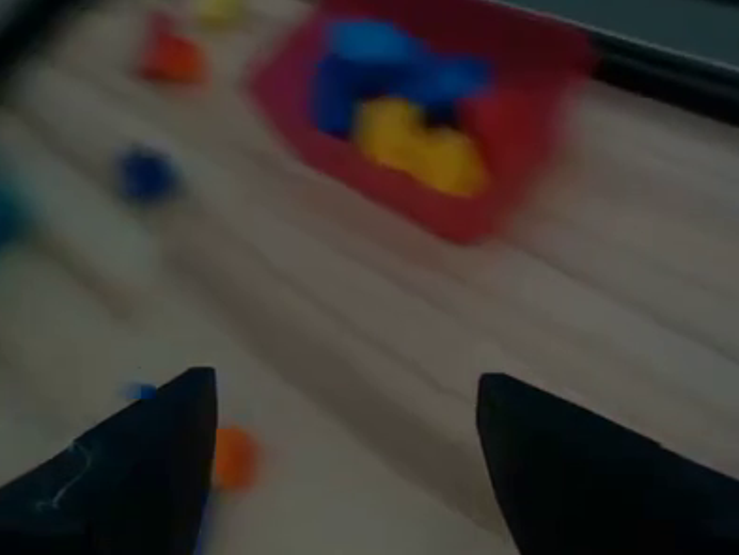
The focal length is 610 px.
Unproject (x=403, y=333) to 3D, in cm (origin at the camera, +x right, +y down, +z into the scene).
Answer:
(1.9, 3.3, 36.2)

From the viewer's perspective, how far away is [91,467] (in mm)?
65

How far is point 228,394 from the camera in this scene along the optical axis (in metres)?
0.368

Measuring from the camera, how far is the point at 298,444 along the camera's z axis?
34.5 cm

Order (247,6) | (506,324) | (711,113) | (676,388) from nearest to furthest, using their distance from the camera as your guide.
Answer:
(676,388), (506,324), (711,113), (247,6)

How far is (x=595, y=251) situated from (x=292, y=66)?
229mm

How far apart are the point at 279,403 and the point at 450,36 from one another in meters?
0.262

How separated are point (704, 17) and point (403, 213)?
1.385 meters

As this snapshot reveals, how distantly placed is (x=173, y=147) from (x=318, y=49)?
5.57 inches

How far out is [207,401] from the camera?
0.312ft

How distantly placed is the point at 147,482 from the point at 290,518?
11.05 inches

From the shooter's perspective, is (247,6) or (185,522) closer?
(185,522)

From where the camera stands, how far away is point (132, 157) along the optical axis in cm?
44.5

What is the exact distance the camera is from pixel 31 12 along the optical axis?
59.1 cm

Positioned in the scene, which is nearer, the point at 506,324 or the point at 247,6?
the point at 506,324

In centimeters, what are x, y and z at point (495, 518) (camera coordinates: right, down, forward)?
(6.1, 11.9, 30.7)

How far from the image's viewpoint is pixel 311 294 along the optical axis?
0.388 meters

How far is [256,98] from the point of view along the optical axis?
395 millimetres

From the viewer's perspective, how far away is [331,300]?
0.382 m

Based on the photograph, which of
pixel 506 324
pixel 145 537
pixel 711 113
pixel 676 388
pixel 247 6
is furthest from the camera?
pixel 247 6

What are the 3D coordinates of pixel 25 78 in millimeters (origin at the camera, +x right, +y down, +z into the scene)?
(-341, -198, 569)

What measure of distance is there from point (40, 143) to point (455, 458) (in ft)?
1.468

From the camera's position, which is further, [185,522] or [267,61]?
[267,61]
